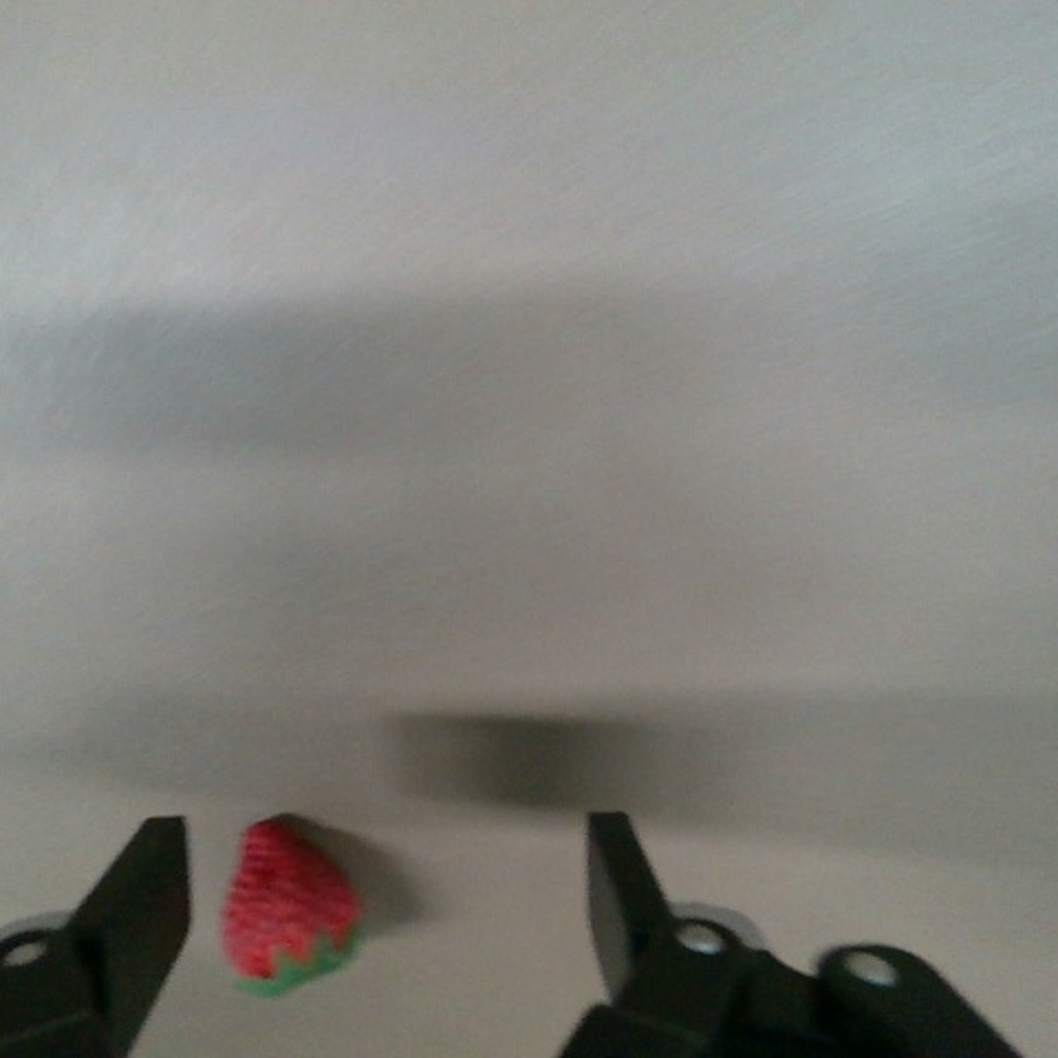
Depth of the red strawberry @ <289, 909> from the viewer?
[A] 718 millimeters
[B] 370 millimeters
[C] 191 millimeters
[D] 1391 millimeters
C
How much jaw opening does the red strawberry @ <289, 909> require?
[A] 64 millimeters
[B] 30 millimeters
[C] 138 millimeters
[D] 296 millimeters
B
